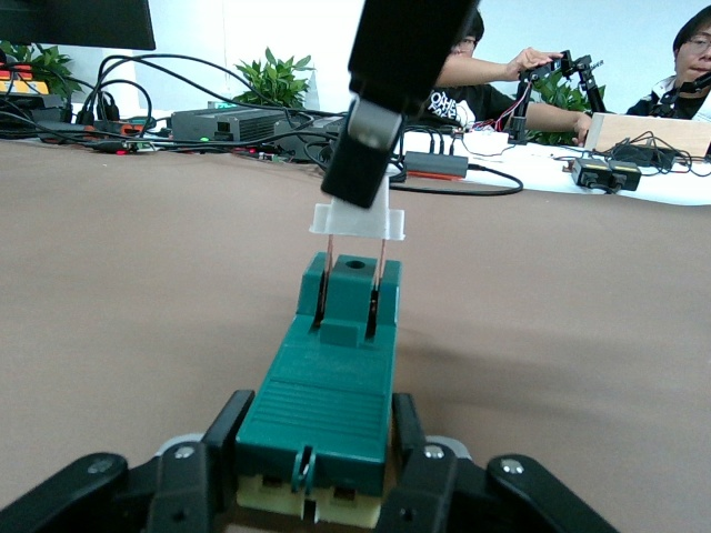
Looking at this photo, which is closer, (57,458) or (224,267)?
(57,458)

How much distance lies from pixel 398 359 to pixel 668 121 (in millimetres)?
1161

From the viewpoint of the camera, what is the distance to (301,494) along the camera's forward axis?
124mm

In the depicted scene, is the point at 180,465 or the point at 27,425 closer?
the point at 180,465

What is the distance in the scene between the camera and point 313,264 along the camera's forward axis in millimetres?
191

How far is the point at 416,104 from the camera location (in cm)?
14.1

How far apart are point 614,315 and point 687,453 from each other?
0.378ft

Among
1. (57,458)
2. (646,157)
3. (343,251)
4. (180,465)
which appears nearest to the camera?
(180,465)

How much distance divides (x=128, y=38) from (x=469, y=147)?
686 mm

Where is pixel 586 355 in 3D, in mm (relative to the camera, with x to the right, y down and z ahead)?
(120, 45, 226)

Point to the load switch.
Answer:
[328, 389]

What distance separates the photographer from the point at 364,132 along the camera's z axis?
14.8cm

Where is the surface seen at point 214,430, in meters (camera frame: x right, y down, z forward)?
(-0.044, 0.048, 0.130)

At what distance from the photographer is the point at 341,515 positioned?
0.125m

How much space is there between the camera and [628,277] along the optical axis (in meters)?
0.328

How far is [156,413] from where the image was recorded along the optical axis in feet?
0.554

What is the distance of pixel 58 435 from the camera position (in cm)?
15.5

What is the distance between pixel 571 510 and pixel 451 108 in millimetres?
1722
